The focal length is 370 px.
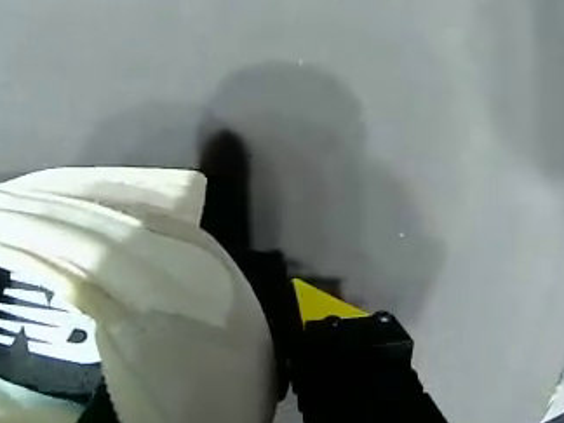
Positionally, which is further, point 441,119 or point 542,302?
point 542,302

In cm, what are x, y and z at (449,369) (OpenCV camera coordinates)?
(9.4, 9.4, 18.1)

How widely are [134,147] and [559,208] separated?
9.14 inches

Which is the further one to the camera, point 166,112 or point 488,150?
point 488,150

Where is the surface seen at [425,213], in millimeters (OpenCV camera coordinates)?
(67, 2, 163)

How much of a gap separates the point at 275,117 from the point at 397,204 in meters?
0.067

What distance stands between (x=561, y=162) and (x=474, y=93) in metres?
0.080

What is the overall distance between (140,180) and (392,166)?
0.349ft

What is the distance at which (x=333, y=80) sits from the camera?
14.9 centimetres

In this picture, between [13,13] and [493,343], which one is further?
[493,343]

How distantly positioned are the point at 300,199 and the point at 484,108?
0.342 feet

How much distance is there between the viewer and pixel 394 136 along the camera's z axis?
6.13 inches

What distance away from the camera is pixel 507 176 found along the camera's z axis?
0.549 ft

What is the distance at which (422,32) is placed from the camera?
5.91 inches

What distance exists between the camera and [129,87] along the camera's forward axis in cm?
13.8

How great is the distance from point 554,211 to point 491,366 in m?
0.100

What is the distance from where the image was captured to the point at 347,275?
6.41 inches

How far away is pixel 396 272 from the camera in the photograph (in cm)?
16.6

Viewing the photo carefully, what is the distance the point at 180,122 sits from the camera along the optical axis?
14.4 cm

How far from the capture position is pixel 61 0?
12.7 cm

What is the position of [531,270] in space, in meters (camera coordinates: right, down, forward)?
(0.145, 0.041, 0.180)
